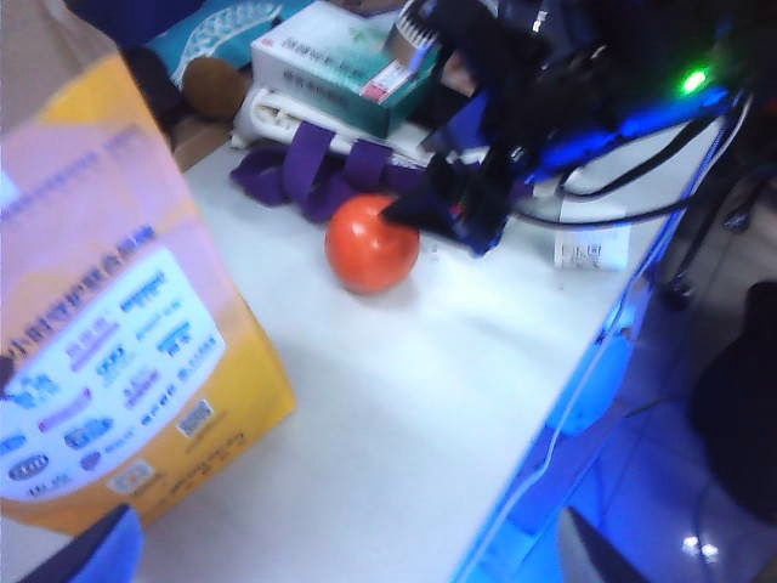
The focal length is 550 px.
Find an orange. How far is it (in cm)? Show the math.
Pixel: (372, 244)
Opposite edges: (339, 206), (399, 282)
Apparent size = √((399 - 339)² + (282 - 206)²) = 97 px
Actual size ≈ 7.7 cm
Depth = focal length · actual size / apparent size = 550 · 7.7 / 97 = 43.7 cm
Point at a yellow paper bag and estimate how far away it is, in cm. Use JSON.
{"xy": [115, 351], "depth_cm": 23.7}
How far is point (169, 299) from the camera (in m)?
0.25
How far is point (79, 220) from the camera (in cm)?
19.2
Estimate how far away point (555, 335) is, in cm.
43.4
